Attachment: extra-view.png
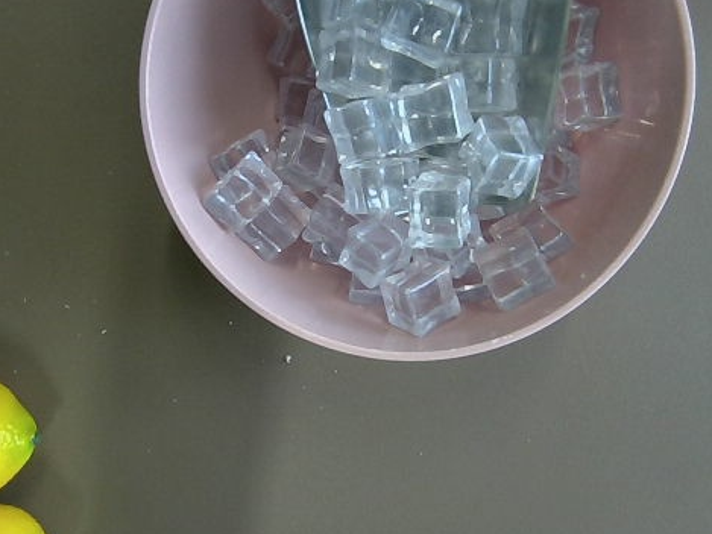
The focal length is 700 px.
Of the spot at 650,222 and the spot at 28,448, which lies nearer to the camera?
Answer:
The spot at 650,222 is in front.
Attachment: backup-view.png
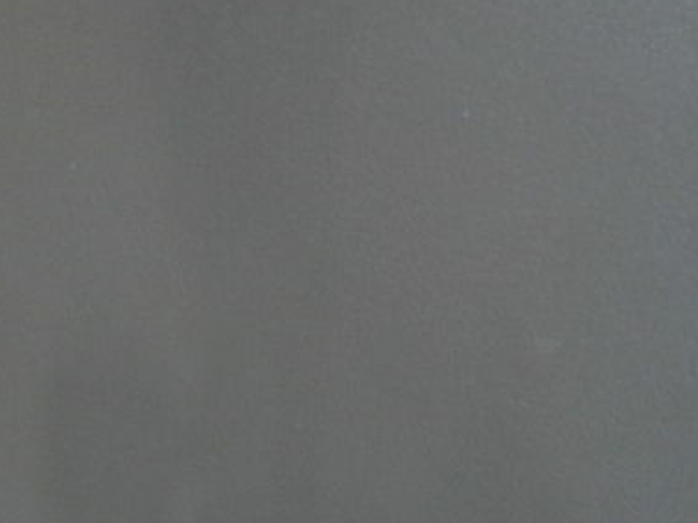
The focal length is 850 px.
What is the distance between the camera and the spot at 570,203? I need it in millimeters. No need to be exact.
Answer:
I'd say 152 mm.
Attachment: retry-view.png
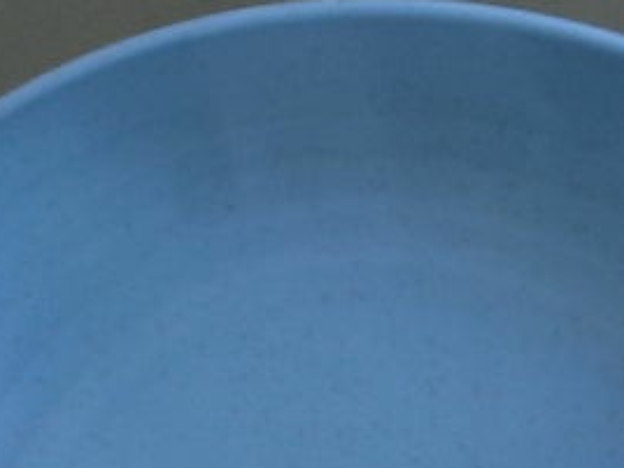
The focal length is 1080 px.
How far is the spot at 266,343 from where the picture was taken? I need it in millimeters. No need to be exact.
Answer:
The camera is 182 mm from the spot at 266,343.
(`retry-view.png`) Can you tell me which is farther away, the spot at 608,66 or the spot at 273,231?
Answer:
The spot at 273,231 is further.
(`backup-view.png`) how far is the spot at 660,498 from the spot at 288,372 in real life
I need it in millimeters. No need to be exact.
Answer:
roughly 72 mm
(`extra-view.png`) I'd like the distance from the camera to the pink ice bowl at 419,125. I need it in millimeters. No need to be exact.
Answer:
That's 265 mm.
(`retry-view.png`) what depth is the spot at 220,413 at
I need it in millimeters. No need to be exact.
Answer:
Looks like 185 mm.
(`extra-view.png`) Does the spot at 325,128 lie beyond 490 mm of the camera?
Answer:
nope
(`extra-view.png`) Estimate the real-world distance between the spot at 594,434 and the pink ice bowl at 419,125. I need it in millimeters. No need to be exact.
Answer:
About 196 mm.
